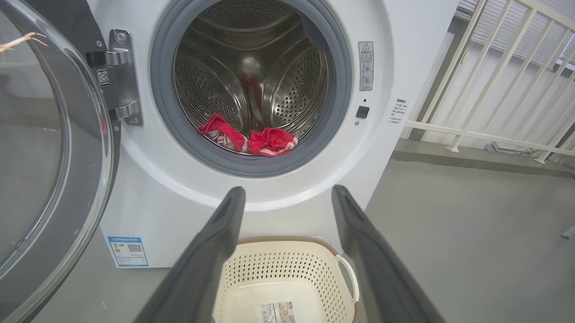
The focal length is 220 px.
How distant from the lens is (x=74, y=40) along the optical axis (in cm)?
22.9

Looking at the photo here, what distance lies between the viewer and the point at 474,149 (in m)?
1.711

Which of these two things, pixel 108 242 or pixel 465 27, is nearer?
pixel 108 242

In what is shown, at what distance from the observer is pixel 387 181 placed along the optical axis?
1.224m

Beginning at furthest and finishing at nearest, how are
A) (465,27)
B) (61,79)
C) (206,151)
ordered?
(465,27) > (206,151) > (61,79)

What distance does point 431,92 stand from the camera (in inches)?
58.72

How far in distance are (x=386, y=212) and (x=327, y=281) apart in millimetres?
549

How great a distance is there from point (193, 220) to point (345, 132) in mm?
385

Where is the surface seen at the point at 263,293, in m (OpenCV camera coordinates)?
(-0.062, 0.316, 0.578)

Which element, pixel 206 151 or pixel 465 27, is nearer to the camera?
pixel 206 151

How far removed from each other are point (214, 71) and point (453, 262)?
3.521 ft

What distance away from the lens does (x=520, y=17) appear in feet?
3.824

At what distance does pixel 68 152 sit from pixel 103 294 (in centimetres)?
46.5

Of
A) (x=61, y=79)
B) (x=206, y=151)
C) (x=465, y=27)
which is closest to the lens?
(x=61, y=79)

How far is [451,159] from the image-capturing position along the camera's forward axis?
154.9 cm

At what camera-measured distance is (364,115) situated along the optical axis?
43.7cm

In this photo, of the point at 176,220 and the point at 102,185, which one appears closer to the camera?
the point at 102,185

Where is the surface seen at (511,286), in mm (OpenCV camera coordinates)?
(801, 400, 734)

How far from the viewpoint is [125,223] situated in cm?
46.2

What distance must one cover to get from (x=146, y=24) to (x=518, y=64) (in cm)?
205.7

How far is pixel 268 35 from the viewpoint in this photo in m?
0.628

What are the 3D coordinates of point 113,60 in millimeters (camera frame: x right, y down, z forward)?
(-239, -158, 289)

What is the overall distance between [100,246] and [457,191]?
1680 mm
